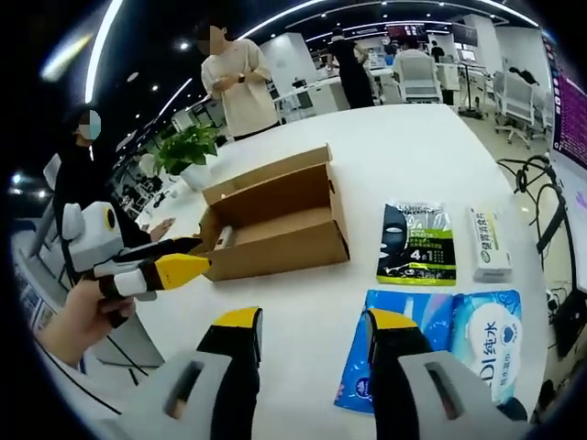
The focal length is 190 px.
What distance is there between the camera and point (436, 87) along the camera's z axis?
4.542ft

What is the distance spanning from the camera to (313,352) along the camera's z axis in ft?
0.690

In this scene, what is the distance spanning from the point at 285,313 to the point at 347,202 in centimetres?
24.1

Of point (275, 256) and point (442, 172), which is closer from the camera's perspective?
point (275, 256)

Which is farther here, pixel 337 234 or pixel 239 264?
pixel 239 264

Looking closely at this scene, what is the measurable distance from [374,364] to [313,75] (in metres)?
6.059

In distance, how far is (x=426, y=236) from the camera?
0.261m

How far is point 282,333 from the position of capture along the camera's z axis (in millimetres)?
244

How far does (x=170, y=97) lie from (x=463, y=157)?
243.16 inches

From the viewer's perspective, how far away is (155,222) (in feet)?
2.753

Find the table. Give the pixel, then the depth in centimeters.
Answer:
(303, 312), 25.7 centimeters

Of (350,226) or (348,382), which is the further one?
(350,226)

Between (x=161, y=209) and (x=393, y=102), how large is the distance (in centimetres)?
308.4

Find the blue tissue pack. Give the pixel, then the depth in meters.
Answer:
(429, 316), 0.145 meters

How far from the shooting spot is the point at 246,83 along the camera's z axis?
0.929m

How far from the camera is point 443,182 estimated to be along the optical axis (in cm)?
32.0

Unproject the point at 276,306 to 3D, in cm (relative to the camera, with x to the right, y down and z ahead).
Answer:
(-5.0, 12.8, 27.7)

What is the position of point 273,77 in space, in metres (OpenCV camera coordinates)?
(-1.019, -4.249, 4.316)

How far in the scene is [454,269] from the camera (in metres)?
0.208
